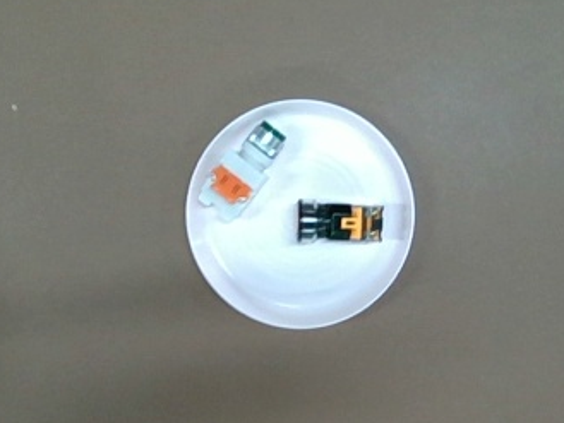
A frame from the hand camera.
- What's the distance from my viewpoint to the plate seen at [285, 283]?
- 55.8 cm, roughly.
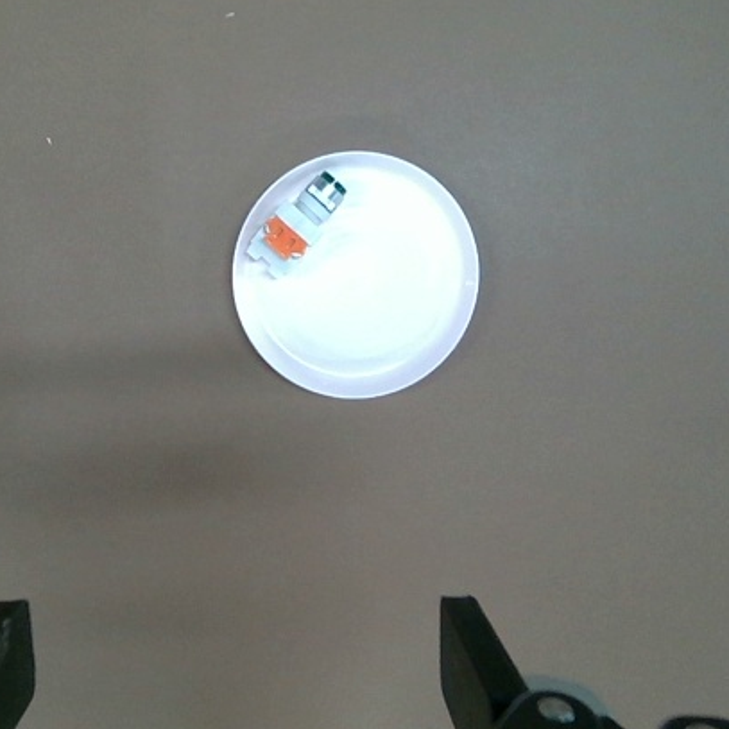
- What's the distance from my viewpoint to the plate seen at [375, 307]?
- 53.7 cm, roughly.
